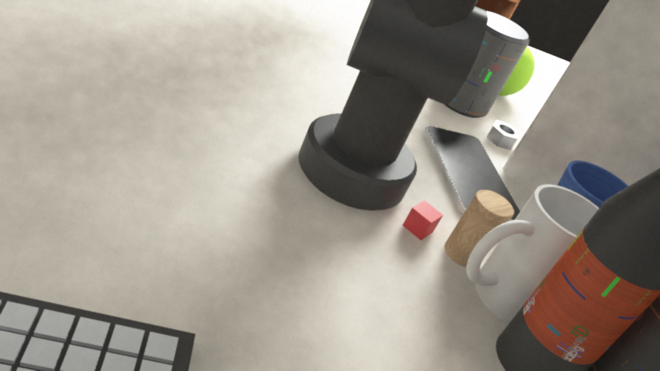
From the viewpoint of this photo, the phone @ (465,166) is 658 millimeters away.
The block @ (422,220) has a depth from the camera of 536 millimeters.
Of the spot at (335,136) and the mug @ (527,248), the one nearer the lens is the mug @ (527,248).
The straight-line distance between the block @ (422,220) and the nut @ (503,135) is 248 millimeters.
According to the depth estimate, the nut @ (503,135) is 733 millimeters from the camera.
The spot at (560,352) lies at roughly 423 millimeters from the camera.
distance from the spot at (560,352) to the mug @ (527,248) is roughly 80 millimeters
